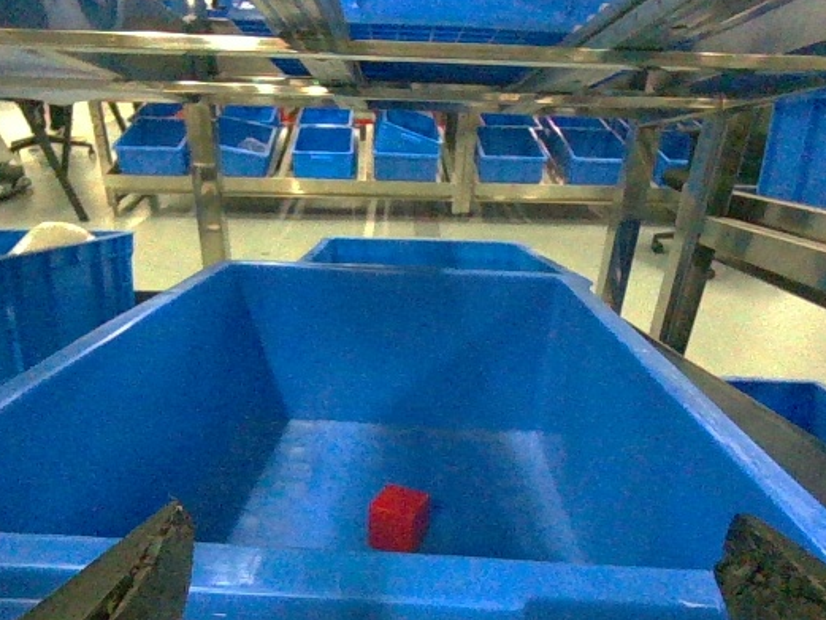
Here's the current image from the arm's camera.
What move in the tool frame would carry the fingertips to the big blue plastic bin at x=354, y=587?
0.9 inches to the left, 2.8 inches down and 2.0 inches forward
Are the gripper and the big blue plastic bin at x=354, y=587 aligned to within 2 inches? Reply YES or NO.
NO
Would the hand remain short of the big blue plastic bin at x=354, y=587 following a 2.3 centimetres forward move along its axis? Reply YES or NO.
YES
